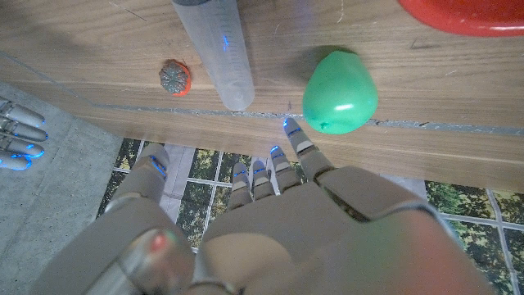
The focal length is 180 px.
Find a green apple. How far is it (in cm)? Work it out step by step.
Pixel: (340, 93)
Endpoints: (317, 64), (357, 128)
Size in the image = sqrt((357 - 317)**2 + (128 - 64)**2) = 75 px
True size ~ 7.2 cm
Depth = focal length * true size / size in the image = 180 * 7.2 / 75 = 17.3 cm
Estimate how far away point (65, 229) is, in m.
0.658
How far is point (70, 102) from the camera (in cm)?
52.8
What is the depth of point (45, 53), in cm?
31.8
